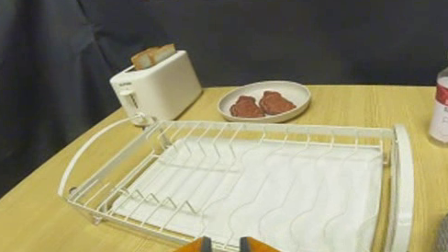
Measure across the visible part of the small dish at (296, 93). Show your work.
Real span ≈ 19.6 cm
Edge pixels: (219, 102), (309, 102)
Span in the image = 309 - 219 = 90 px
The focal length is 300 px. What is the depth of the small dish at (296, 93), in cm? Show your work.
Depth = focal length · real span / span in the image = 300 · 19.6 / 90 = 65.3 cm
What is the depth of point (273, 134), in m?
0.52
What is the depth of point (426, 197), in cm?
31.2
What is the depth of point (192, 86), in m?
0.70
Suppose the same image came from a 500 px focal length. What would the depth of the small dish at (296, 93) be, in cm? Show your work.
Depth = focal length · real span / span in the image = 500 · 19.6 / 90 = 108.9 cm
